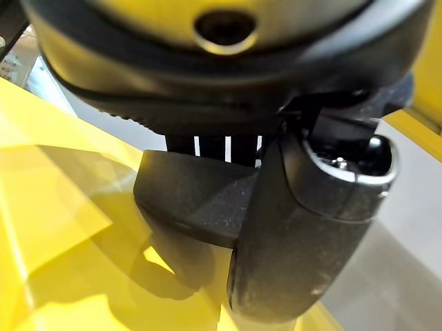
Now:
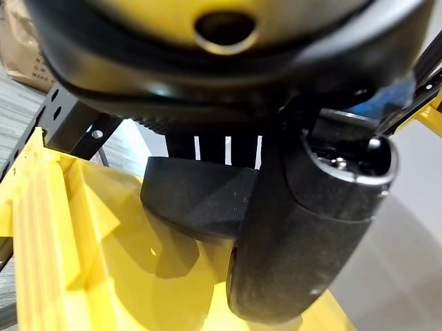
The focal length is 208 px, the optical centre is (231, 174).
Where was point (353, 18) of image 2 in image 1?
on the gripper
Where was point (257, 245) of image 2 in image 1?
on the gripper
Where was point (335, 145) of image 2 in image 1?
on the gripper
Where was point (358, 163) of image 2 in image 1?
on the gripper
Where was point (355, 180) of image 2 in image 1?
on the gripper
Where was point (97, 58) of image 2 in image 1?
on the gripper
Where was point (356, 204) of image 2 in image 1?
on the gripper
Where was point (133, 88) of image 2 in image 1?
on the gripper
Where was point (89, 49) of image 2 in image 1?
on the gripper
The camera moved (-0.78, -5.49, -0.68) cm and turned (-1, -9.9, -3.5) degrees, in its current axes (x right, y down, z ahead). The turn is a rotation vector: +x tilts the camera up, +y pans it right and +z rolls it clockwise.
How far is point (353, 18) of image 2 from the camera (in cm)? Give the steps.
Same point in image 1: it moves with the camera, so can't triangulate
Estimated depth ≈ 4.1 cm
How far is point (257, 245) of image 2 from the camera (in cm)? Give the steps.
Same point in image 1: it moves with the camera, so can't triangulate
Estimated depth ≈ 7.3 cm
